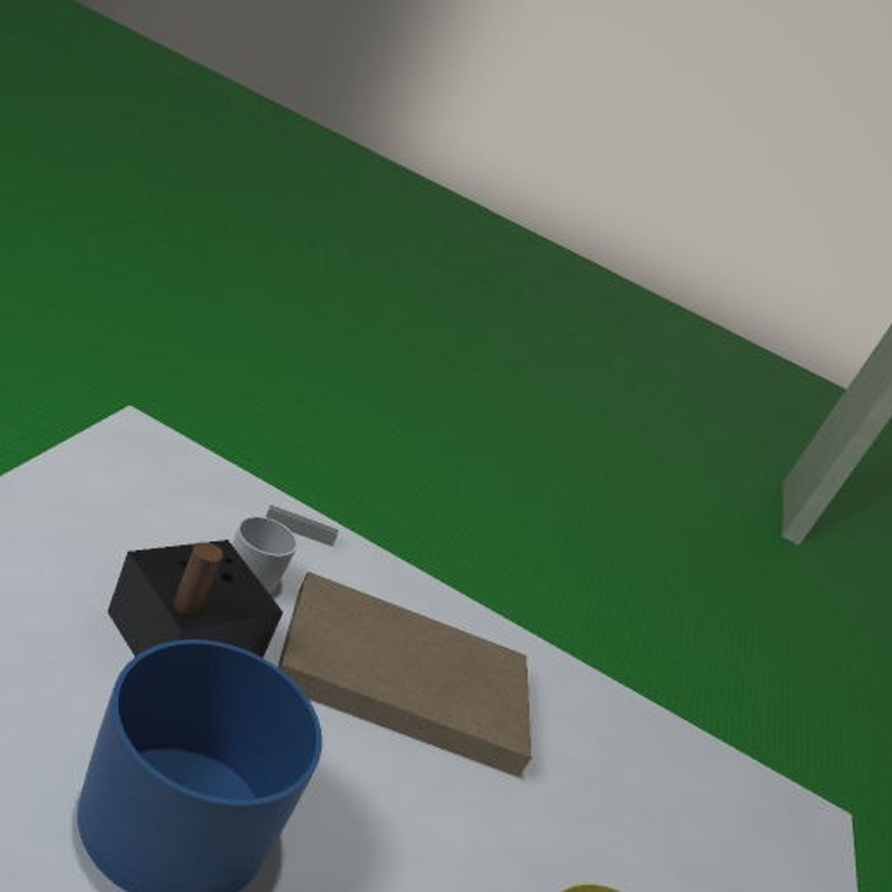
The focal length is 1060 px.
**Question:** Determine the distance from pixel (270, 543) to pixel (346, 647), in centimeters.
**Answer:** 13.1

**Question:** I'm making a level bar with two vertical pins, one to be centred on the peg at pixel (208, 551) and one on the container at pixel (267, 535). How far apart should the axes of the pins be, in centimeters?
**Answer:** 15.0

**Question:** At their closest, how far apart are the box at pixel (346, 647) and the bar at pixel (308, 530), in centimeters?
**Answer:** 8.9

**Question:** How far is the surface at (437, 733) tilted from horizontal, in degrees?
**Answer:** 89

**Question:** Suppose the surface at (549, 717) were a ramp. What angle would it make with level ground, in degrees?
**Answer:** 0

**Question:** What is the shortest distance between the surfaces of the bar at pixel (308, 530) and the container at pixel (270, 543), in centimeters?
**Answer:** 7.2

